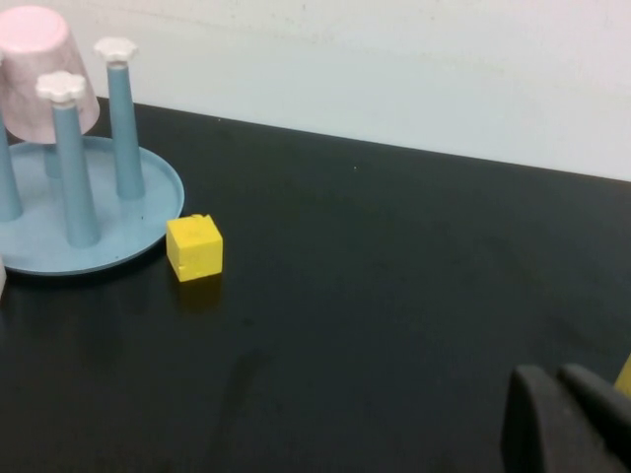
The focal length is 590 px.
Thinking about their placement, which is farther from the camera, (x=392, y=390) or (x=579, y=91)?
(x=579, y=91)

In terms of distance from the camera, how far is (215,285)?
0.38 m

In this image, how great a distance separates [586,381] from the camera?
108mm

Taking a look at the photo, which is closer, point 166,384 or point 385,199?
point 166,384

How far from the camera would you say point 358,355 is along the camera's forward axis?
0.35 meters

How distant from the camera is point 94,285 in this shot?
36.4cm

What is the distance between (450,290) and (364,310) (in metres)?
0.07

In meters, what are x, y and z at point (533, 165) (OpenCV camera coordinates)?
(0.210, -0.074, 0.555)

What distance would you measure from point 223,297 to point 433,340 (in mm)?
134

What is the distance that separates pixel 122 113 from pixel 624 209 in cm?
41.6

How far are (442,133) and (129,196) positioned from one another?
28.5 centimetres

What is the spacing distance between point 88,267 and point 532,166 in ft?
1.31

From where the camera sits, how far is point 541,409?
0.10 m

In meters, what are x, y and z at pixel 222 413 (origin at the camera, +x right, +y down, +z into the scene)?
(-0.044, 0.089, 0.312)

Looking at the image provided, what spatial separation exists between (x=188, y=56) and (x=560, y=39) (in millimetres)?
309

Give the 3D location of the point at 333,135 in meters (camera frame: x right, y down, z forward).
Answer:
(0.024, -0.100, 0.548)

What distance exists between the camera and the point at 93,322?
34.3 centimetres

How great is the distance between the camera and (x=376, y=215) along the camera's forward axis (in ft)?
1.50

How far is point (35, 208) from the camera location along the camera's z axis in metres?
0.40

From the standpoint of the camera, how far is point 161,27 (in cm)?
50.6

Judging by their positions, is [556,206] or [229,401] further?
[556,206]
